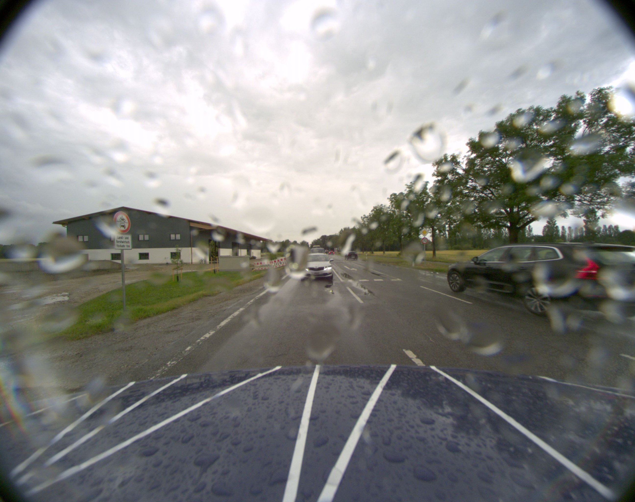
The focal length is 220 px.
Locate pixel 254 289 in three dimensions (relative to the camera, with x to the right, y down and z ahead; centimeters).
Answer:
(-309, 171, 1075)

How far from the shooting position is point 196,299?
8.66 meters

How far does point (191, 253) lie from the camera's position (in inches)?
1636

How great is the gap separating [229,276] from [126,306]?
1093 cm

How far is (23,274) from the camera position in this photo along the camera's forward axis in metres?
24.1

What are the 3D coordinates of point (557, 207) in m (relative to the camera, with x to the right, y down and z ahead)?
(14.55, -2.80, 13.58)

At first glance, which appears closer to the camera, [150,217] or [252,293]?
[252,293]

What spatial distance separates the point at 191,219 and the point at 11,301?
31.0 m

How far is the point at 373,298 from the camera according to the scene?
7461mm

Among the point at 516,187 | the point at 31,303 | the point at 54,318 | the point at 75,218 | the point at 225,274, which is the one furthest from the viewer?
the point at 75,218

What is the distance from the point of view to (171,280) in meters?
17.4

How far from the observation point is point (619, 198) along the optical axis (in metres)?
14.2

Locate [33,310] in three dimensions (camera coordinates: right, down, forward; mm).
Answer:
(-11512, 2316, 9008)

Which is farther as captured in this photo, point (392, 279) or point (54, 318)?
point (392, 279)

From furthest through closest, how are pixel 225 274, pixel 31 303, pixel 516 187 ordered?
pixel 225 274, pixel 516 187, pixel 31 303

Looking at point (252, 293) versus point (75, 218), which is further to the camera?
point (75, 218)

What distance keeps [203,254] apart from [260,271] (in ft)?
90.9

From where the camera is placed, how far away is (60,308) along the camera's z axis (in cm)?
934

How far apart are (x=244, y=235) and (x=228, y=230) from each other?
14055 mm

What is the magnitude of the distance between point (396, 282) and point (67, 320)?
1263 cm

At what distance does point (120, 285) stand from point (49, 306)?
6.11 metres

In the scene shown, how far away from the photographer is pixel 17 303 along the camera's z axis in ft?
34.3

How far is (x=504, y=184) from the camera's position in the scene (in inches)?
728
